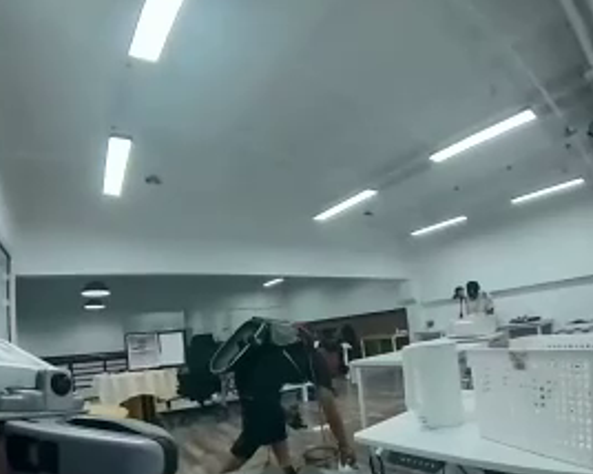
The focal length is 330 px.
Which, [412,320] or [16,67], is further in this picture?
[412,320]

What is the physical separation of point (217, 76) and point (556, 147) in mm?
5067

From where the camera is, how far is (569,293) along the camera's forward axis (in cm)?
524.3

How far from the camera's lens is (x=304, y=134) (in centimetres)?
459.4

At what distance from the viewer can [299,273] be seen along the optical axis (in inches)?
240.35

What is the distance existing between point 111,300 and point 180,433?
2.897 meters

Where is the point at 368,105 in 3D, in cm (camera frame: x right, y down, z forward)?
(87.7, -164.0, 409.5)

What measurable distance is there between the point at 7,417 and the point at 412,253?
25.879 feet

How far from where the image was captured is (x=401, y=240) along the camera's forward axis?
7386 mm

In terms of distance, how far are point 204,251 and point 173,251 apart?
19.99 inches

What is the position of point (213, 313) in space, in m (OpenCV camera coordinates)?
(-1.483, 1.334, 5.748)

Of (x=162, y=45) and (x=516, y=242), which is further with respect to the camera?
(x=516, y=242)

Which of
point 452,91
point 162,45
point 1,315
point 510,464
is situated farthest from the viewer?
point 452,91

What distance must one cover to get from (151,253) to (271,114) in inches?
107.15

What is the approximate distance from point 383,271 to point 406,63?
14.699 ft

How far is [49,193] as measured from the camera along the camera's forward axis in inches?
175.43

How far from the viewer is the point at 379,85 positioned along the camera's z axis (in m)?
3.776

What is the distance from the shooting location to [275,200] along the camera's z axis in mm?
6271

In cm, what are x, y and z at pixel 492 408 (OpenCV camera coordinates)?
(44.1, 36.4, 61.9)

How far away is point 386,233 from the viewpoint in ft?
23.886

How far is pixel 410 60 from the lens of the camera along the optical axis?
134.43 inches

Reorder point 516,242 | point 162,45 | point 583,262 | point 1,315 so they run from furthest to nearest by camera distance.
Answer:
point 516,242, point 583,262, point 1,315, point 162,45
